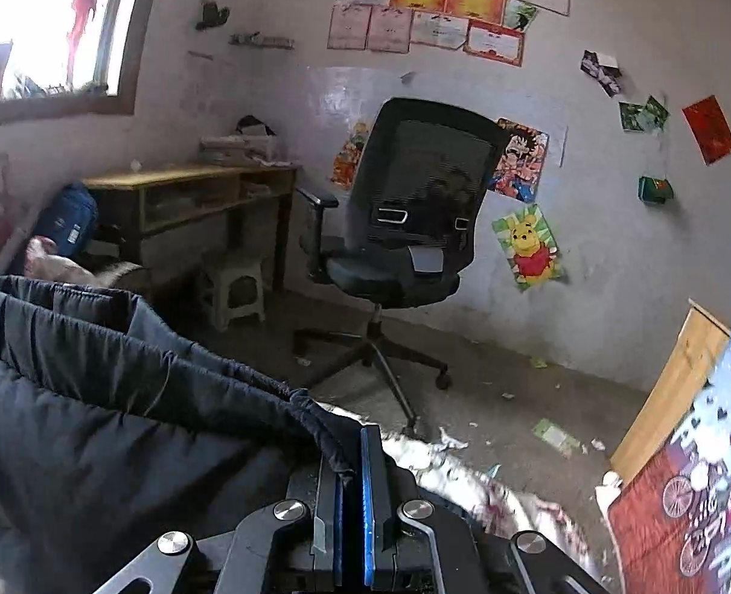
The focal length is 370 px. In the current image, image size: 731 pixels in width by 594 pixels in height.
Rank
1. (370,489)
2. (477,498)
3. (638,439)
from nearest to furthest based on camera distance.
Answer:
(370,489), (477,498), (638,439)

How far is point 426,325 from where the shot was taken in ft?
6.81

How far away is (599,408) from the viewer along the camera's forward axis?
157.2 centimetres

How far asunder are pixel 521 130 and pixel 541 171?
23.3 centimetres

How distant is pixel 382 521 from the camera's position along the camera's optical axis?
71 mm

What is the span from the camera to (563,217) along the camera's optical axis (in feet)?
5.56

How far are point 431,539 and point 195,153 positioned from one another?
195.3cm

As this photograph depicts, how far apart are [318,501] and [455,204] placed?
111.8cm

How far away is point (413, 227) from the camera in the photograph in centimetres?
106.6

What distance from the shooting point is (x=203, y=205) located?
4.110 ft

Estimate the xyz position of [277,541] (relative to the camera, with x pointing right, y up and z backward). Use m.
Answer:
(-0.018, -0.050, -0.063)

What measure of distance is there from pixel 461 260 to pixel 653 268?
1328 mm

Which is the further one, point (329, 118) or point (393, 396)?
point (329, 118)

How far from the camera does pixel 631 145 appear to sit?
4.673 ft

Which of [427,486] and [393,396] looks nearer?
[427,486]

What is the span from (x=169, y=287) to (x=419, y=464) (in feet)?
5.02

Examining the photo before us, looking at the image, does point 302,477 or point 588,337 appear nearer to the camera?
point 302,477

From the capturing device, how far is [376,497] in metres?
0.08

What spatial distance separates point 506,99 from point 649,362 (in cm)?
169.3

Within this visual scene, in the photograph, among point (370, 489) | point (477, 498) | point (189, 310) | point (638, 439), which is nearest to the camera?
point (370, 489)

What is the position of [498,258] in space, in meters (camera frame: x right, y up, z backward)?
(0.703, 0.215, -1.870)

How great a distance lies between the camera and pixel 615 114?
1.40 metres

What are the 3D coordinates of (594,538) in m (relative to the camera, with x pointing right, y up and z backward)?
(0.786, -0.766, -0.852)
